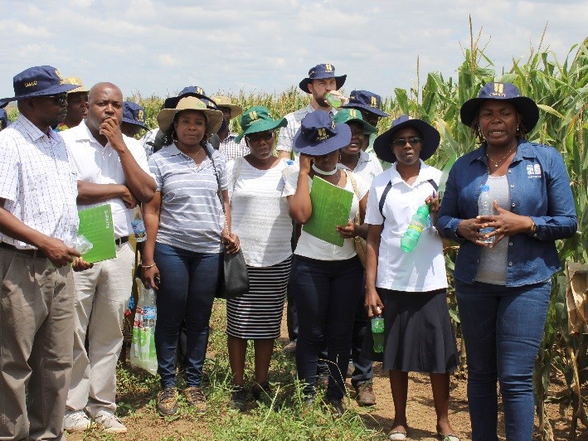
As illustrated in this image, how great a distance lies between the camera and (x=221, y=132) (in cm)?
705

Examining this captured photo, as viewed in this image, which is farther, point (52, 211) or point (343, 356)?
point (343, 356)

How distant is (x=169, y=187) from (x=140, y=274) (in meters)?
0.68

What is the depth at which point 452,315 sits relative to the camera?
6.19 m

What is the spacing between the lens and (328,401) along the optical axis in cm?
555

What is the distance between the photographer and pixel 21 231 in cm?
408

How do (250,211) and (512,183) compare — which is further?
(250,211)

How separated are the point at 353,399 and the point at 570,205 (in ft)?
8.27

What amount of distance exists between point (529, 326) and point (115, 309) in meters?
2.53

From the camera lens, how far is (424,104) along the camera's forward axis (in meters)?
7.06

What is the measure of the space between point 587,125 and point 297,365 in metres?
2.39

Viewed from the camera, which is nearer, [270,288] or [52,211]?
[52,211]

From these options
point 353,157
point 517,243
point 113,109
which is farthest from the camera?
point 353,157

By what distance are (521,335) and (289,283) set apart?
1.90 metres

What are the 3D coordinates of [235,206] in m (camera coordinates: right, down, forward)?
(-0.40, -0.09, 5.57)

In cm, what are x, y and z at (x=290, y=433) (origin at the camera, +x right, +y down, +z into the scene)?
(-2, 124, 481)

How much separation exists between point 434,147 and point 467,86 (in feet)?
3.77

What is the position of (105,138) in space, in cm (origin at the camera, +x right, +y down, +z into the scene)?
(-118, -51, 513)

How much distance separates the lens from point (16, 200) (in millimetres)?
4188

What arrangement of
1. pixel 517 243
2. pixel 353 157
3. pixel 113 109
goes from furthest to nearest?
pixel 353 157, pixel 113 109, pixel 517 243

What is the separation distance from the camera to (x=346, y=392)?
553cm

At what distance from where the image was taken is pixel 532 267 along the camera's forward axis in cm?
411

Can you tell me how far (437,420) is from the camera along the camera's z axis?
525 centimetres
